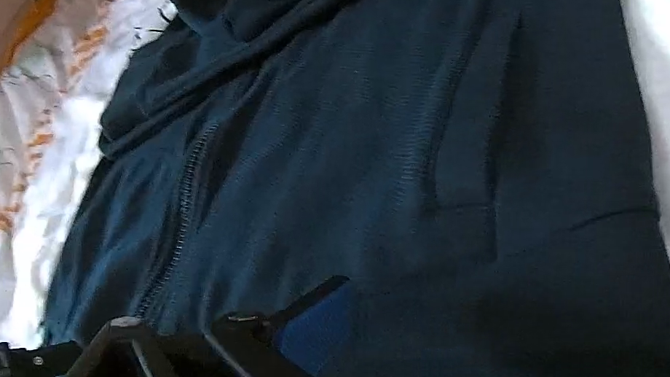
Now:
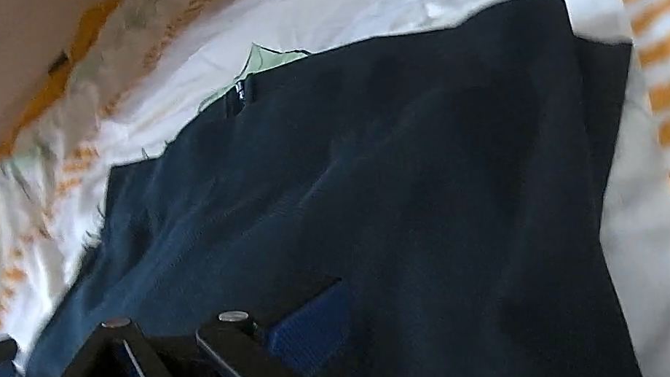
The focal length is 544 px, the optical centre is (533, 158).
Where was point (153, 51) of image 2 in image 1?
out of view
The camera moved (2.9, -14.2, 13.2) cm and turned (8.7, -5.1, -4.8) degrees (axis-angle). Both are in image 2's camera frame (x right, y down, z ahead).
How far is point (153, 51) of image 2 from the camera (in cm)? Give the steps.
In image 1: out of view, so can't triangulate
Depth ≈ 80.4 cm
